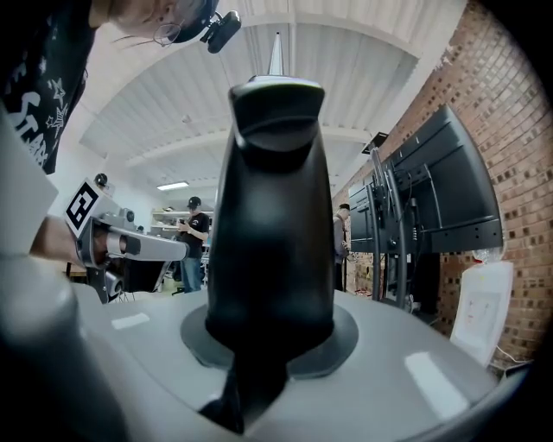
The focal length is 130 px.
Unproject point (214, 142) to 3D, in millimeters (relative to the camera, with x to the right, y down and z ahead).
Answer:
(-903, -1091, 1635)

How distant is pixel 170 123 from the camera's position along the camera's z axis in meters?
1.315

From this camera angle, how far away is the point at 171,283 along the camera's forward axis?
1.933 metres

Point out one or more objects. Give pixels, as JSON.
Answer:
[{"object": "stand", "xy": [432, 198]}]

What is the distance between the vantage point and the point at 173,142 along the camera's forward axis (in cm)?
168.2

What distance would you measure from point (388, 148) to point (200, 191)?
3.833 meters

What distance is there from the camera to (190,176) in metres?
2.727

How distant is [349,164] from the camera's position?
2303mm

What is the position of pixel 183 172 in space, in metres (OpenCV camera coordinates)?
(-2.137, -1.033, 2.531)

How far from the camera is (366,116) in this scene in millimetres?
1263

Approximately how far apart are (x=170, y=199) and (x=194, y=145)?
8.034ft

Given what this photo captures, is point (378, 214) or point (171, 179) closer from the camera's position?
point (378, 214)

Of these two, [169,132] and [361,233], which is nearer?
[361,233]

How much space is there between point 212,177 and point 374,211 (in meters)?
3.164

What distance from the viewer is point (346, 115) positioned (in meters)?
1.327

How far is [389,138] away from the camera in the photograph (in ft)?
3.647

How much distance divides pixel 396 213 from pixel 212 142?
85.45 inches

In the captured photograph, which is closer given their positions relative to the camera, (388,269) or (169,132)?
(388,269)
